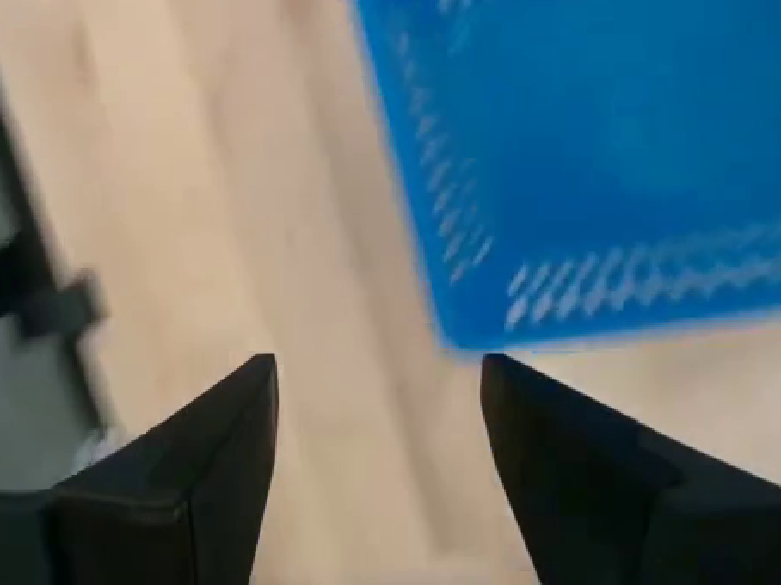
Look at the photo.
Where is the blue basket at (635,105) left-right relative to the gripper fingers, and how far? That's 8.3 cm right.
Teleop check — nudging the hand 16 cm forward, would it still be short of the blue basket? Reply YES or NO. NO.
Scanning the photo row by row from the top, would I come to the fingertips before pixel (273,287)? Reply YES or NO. NO.
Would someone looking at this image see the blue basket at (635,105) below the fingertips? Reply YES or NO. NO.
